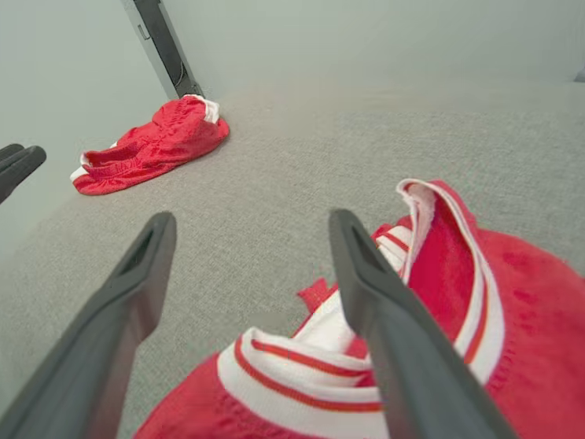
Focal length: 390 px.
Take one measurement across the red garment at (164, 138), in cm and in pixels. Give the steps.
Physical size ≈ 21.8 cm
Endpoints: (72, 181), (219, 113)
Apparent size = √((219 - 72)² + (181 - 113)²) = 162 px
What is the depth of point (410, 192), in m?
0.22
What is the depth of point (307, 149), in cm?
36.6
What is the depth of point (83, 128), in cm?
88.8
